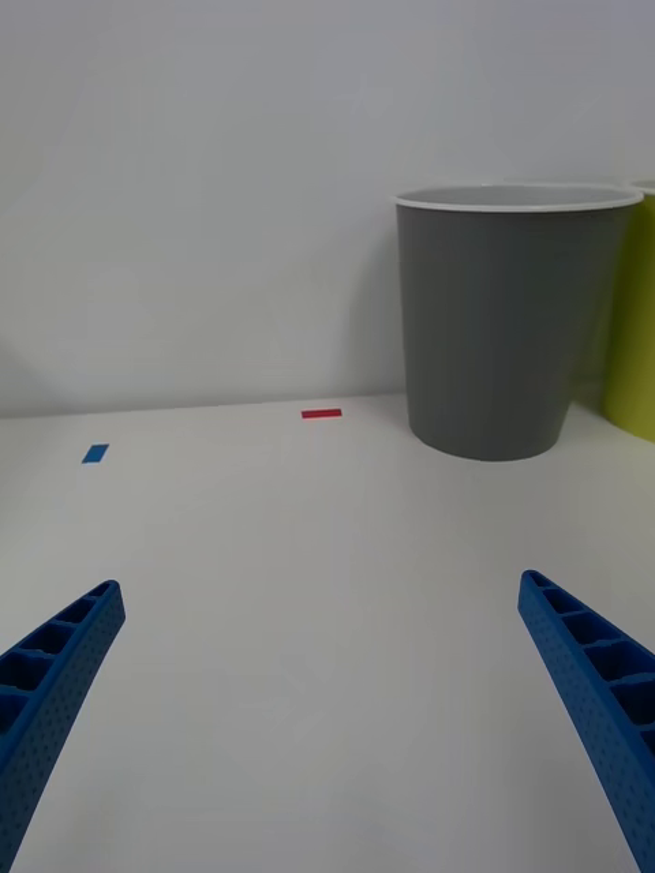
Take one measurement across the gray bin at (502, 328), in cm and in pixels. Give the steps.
Actual size ~ 27.8 cm
Edges: (519, 185), (531, 457)
Size in the image = sqrt((531 - 519)**2 + (457 - 185)**2) = 272 px
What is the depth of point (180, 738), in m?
0.276
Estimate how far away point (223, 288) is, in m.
0.599
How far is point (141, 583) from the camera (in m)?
0.379
